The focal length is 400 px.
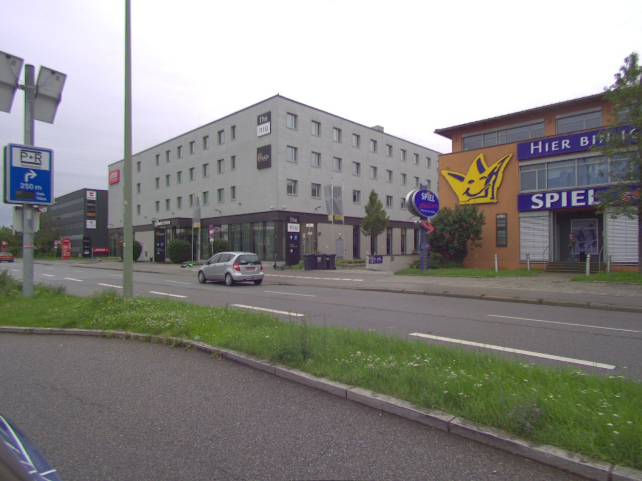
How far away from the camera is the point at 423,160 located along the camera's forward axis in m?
55.6

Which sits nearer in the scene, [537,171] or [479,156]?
[537,171]

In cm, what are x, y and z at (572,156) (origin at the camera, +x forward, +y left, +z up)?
(2256, -1447, 466)

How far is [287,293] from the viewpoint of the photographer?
14904 millimetres

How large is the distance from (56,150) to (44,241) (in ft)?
262

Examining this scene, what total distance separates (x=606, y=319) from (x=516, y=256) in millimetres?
17171

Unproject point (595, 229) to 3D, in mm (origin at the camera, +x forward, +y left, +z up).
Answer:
(23500, -16460, 611)

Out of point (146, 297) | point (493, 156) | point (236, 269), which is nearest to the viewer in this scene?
point (146, 297)

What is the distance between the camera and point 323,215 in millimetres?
41033

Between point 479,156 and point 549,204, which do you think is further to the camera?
point 479,156

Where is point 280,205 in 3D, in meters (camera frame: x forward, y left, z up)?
(37.17, 3.69, 3.15)

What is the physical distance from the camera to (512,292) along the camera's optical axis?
520 inches

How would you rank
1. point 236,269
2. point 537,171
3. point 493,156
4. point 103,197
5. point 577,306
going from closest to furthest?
1. point 577,306
2. point 236,269
3. point 537,171
4. point 493,156
5. point 103,197

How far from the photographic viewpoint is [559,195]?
2289cm

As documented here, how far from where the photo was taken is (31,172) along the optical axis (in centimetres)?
1082

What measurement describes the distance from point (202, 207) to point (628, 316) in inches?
1696

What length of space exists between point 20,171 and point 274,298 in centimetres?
763

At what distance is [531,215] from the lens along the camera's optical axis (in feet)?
79.0

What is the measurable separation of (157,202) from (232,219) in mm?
18735

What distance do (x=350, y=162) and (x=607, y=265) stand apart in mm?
27950

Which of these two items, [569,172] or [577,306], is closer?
[577,306]

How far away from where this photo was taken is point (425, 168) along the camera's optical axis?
5611cm

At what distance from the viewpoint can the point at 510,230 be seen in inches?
981
